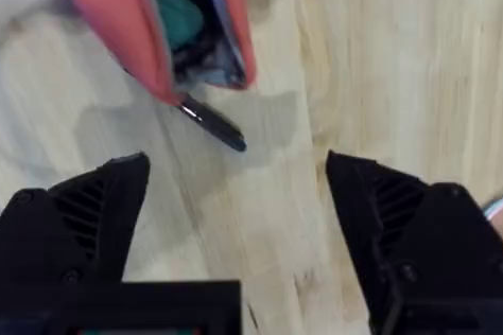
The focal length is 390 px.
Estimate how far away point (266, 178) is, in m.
0.385
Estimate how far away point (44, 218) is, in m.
0.131
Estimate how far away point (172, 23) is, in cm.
26.7
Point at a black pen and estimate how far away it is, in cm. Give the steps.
Pixel: (208, 122)
Edges: (184, 101), (246, 145)
Span in the image = √((246 - 184)² + (145 - 101)²) = 76 px
Real span ≈ 7.1 cm
Distance = focal length × real span / span in the image = 390 × 7.1 / 76 = 36.4 cm
